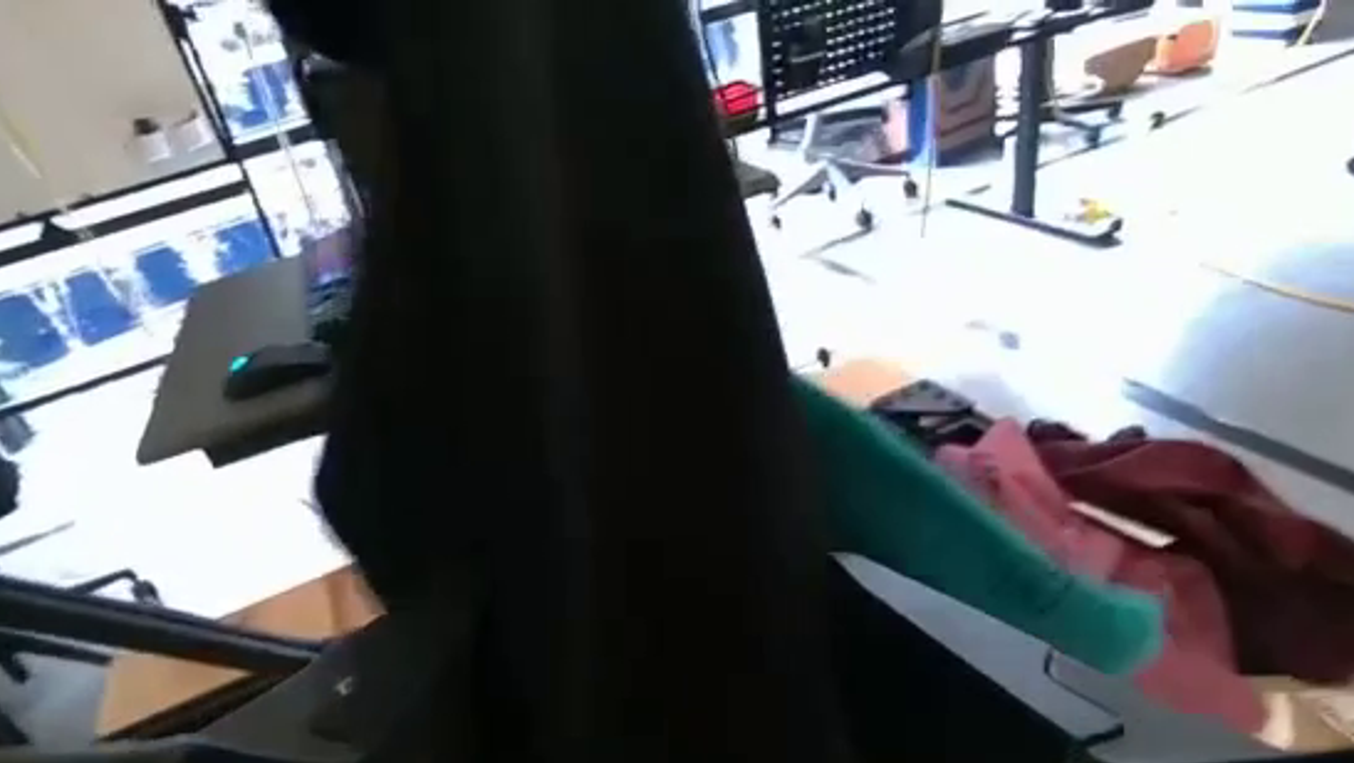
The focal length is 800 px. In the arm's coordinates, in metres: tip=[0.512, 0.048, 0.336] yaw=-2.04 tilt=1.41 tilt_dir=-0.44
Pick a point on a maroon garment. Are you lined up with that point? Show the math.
Maroon garment: pixel (1191, 680)
Where the gripper would land, going straight down: (681, 581)
Offset right in the picture: about 0.213 m
Offset up in the picture: about 0.183 m (measured in the arm's xy plane; from this camera angle, the point appears below the landing spot)
Picture right, in the arm's axes = (cos(yaw), sin(yaw)) = (cos(-2.04), sin(-2.04)) = (-0.452, -0.892)
Picture up, in the arm's axes = (-sin(yaw), cos(yaw)) = (0.892, -0.452)
Move = offset right * picture right + offset up * picture up = 0.213 * (-0.452, -0.892) + 0.183 * (0.892, -0.452) = (0.067, -0.273) m
Goal = tip + move = (0.512, 0.048) + (0.067, -0.273) = (0.579, -0.225) m
Length of the move = sqrt(0.067^2 + (-0.273)^2) = 0.281 m
Lined up (within 0.02 m)? 0.281 >= 0.02, so no
